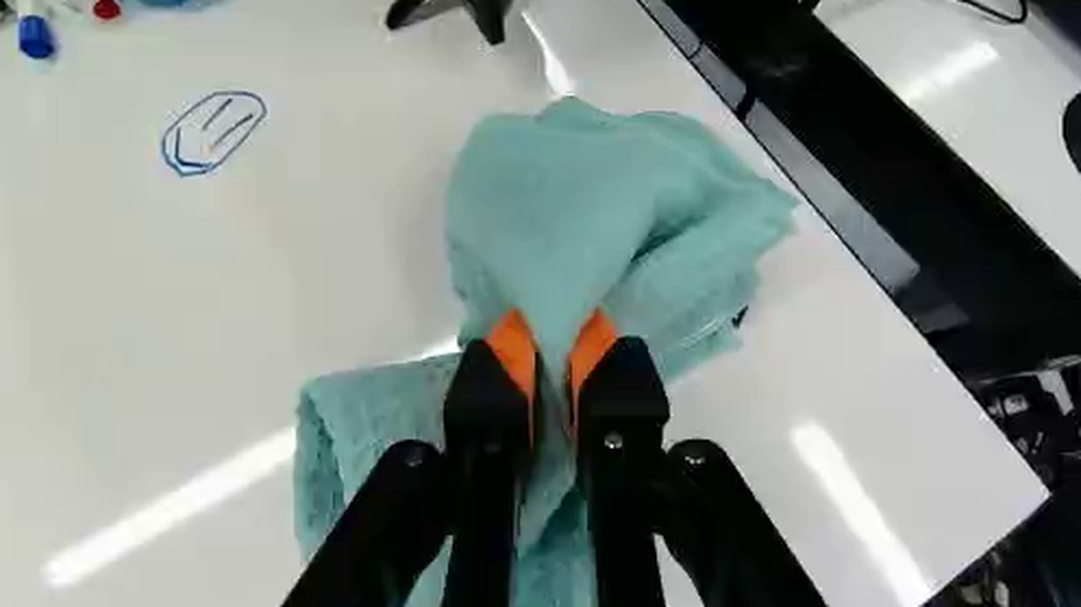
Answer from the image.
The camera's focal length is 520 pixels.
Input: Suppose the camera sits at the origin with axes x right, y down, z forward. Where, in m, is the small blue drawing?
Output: (-0.211, -0.068, 0.328)
